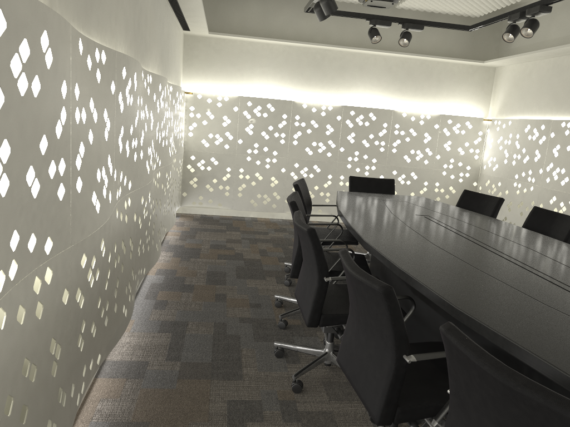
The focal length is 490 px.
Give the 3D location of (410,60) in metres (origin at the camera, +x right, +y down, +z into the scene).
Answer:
(1.48, -1.80, 5.82)

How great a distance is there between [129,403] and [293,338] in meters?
1.00

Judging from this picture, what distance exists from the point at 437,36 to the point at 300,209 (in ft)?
12.5

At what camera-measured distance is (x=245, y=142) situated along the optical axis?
5647 mm

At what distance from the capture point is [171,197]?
4.56 metres

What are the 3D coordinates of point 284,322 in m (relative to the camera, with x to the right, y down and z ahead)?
(0.00, 0.63, 2.86)

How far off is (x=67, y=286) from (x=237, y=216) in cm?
443

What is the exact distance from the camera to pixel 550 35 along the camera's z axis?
497cm

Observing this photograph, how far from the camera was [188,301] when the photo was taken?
10.4ft

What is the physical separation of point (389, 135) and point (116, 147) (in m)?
4.26

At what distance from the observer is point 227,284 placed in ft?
11.6

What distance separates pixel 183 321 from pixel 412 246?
4.53 ft

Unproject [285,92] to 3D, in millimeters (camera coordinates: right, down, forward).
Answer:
(3, -1403, 5721)

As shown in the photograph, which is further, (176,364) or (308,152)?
(308,152)

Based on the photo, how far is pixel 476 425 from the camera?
3.68ft

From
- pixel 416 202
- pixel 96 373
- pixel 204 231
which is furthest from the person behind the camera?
pixel 204 231

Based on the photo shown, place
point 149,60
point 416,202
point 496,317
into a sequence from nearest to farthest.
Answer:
point 496,317
point 149,60
point 416,202

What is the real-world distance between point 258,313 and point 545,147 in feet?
11.4

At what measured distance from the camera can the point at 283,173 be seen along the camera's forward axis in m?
5.76

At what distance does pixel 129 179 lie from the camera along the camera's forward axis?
8.22 ft

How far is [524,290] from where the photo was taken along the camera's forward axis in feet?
5.93

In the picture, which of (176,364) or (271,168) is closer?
(176,364)

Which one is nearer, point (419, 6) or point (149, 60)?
point (149, 60)
